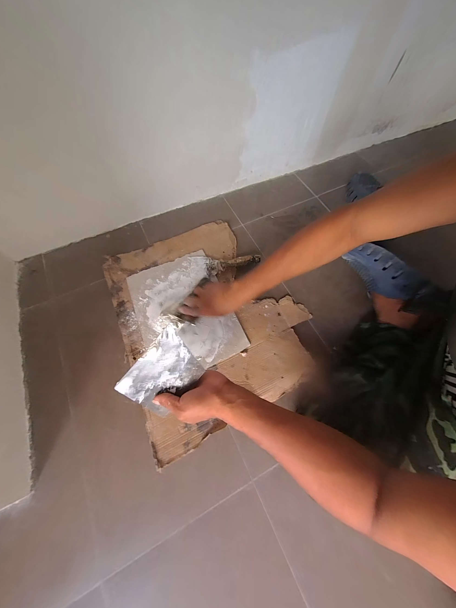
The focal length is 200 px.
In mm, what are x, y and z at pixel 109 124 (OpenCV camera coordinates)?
(-301, -450, 507)

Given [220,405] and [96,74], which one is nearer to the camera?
[220,405]

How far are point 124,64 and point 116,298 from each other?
1.624ft

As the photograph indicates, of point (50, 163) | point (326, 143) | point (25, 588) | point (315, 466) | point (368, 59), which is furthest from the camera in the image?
point (326, 143)

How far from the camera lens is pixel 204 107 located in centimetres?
48.8

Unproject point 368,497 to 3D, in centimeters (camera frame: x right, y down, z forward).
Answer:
(17.1, 23.7, 23.9)

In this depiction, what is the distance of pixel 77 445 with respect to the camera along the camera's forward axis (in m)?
0.433

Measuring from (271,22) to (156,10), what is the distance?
9.46 inches

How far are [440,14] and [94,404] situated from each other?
4.871 ft

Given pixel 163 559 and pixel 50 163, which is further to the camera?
pixel 50 163

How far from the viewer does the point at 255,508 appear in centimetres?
39.1

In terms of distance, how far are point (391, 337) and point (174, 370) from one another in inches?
18.59

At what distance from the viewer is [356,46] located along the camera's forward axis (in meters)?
0.548

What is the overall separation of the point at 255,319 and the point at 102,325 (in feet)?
1.324

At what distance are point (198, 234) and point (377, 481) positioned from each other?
652 millimetres

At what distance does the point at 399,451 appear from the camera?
0.991ft

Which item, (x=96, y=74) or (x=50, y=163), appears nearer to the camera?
(x=96, y=74)

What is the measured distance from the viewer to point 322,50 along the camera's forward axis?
527 millimetres

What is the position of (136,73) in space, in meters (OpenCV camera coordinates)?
(-0.186, -0.469, 0.410)

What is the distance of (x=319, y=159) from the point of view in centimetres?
81.1

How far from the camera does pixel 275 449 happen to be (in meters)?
0.275

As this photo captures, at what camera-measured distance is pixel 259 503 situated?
390mm

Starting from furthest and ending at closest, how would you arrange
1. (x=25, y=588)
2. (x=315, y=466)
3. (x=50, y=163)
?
1. (x=50, y=163)
2. (x=25, y=588)
3. (x=315, y=466)
